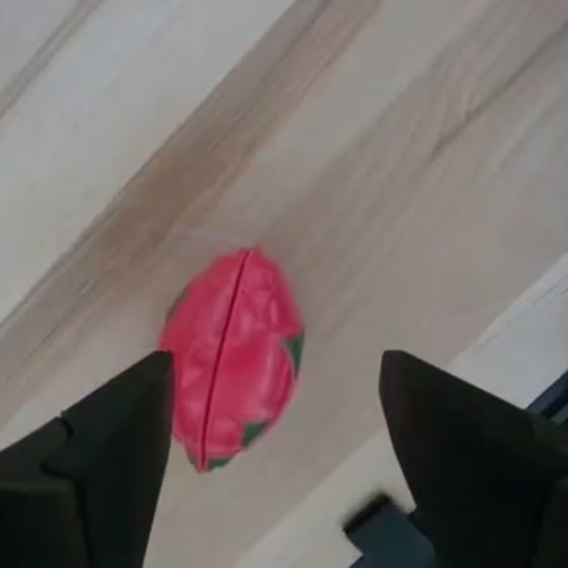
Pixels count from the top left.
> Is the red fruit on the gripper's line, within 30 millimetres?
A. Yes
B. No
A
